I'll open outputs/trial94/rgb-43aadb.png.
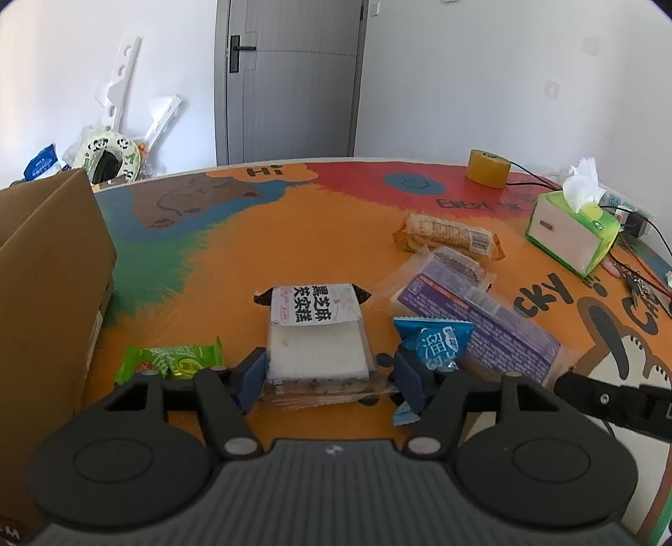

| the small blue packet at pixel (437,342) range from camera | 143 millimetres |
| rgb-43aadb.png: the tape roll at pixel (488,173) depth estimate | 466 millimetres |
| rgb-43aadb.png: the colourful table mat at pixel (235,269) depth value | 236 millimetres |
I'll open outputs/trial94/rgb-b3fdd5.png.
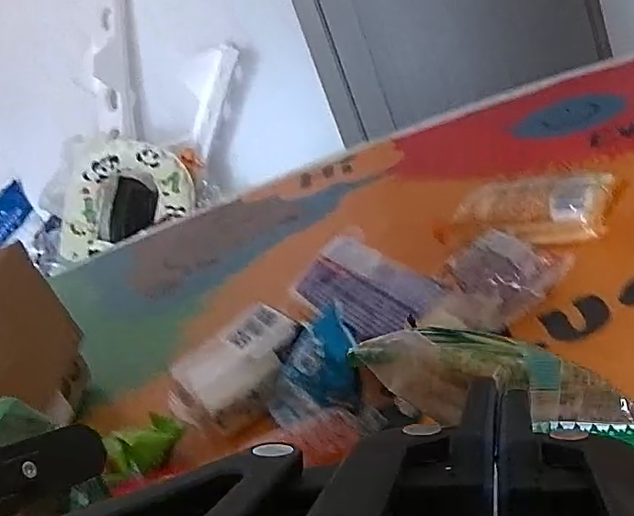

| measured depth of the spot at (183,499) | 85 millimetres |
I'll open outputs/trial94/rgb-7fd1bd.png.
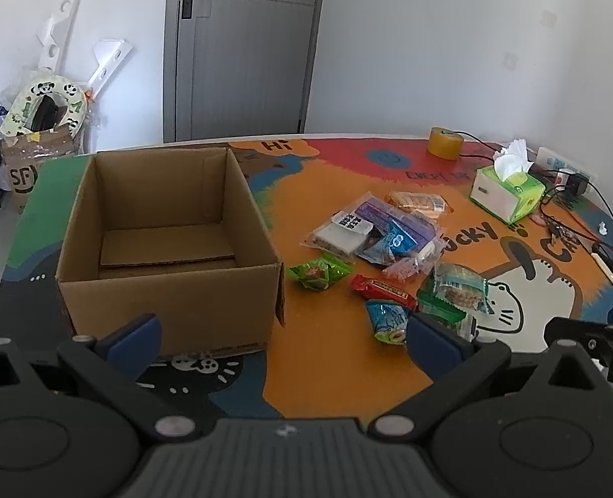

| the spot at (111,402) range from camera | 64 millimetres |
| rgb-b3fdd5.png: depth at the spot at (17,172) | 2094 millimetres |
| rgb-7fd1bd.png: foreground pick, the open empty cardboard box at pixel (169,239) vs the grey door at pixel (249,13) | The open empty cardboard box |
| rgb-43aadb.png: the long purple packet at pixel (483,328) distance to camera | 162 millimetres |
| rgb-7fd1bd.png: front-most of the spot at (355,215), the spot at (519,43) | The spot at (355,215) |
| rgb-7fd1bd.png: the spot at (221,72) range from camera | 1838 millimetres |
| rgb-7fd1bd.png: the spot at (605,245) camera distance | 564 millimetres |
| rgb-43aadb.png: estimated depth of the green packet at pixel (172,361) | 132 millimetres |
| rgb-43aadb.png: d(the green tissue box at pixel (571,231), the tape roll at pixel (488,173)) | 240 millimetres |
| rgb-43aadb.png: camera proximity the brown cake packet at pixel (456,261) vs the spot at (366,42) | The brown cake packet at pixel (456,261) |
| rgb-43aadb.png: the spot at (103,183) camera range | 1183 millimetres |
